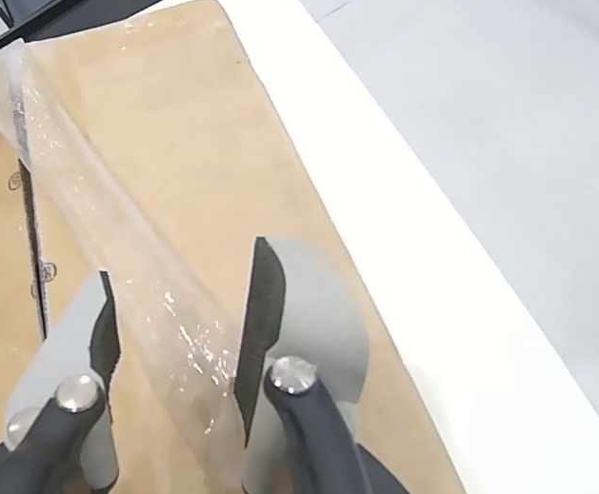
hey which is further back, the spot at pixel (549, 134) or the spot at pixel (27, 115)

the spot at pixel (549, 134)

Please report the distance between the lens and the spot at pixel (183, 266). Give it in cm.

18.1 cm

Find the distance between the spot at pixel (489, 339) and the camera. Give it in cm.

31.7 cm

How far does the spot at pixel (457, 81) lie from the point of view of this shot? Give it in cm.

121.8 cm

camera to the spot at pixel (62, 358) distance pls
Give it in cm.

8.6 cm

